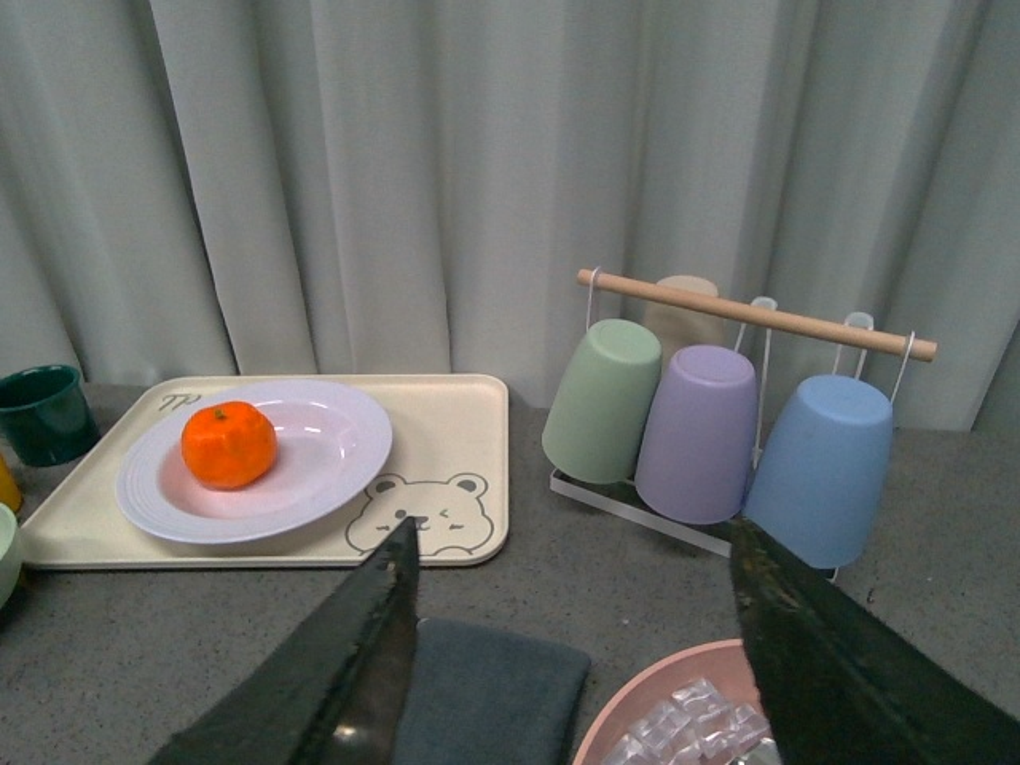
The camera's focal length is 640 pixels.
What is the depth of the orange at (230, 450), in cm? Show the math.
Real size ≈ 7.1 cm
Edge pixels: (215, 405), (242, 485)
Size in the image = √((242 − 215)² + (485 − 405)²) = 84 px
Distance from the camera = focal length × real size ÷ size in the image = 640 × 7.1 ÷ 84 = 54.1 cm
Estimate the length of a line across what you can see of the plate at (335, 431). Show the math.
Real size ≈ 22.1 cm
Edge pixels: (115, 491), (390, 432)
Size in the image = √((390 − 115)² + (491 − 432)²) = 281 px
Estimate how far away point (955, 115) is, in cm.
53.6
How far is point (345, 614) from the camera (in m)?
0.077
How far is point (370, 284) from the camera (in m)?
0.616
